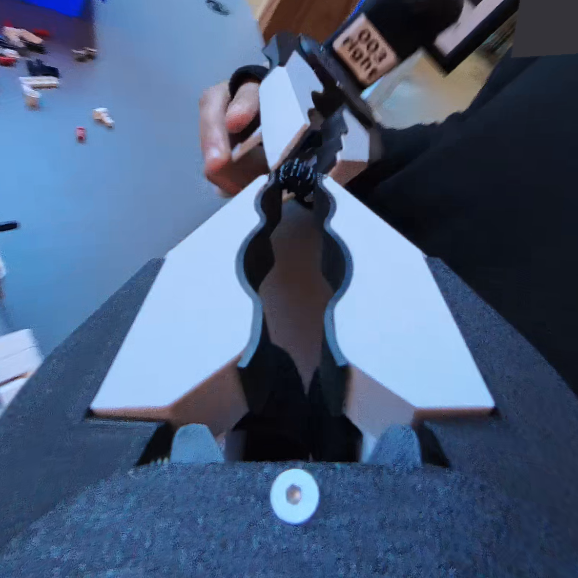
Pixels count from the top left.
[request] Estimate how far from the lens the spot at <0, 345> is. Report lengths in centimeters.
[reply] around 15 cm
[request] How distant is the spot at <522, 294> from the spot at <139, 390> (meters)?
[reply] around 0.25 m
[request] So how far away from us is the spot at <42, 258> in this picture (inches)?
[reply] around 9 in
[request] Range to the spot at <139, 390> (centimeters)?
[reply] around 7 cm
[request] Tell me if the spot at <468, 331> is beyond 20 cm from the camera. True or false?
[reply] false
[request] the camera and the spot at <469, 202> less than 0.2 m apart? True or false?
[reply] false
